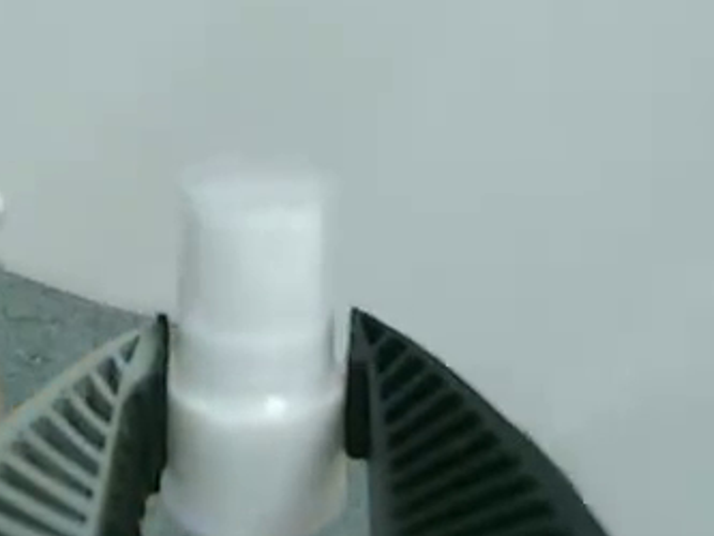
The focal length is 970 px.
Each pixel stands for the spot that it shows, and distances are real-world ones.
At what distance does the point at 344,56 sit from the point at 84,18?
5.91 inches

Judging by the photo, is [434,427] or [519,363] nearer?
[434,427]

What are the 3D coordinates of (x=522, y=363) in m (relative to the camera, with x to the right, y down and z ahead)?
(0.131, 0.076, 0.782)

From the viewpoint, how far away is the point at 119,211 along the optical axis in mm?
589

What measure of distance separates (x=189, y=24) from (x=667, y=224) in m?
0.38

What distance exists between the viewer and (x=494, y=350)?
76.1cm

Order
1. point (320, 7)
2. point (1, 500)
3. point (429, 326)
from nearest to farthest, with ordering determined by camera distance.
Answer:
point (1, 500)
point (320, 7)
point (429, 326)

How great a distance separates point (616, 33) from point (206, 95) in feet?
0.83

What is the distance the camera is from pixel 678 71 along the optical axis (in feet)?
2.04

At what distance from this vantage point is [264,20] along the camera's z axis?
0.54m

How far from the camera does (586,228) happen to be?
70.0 centimetres

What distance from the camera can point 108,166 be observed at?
56.7 centimetres

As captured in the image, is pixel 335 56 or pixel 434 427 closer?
pixel 434 427

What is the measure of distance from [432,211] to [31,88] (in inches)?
10.78

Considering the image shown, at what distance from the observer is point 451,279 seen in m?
0.70

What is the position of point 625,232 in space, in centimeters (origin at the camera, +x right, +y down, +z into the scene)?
(19.3, -2.6, 70.9)

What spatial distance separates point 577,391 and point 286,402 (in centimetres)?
72.1

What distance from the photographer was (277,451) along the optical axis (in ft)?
0.40

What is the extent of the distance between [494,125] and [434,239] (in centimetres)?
9.4

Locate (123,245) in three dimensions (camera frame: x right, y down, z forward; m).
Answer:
(-0.148, -0.014, 0.606)

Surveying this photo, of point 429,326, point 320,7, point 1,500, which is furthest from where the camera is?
point 429,326

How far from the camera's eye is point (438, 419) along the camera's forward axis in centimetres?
10.8
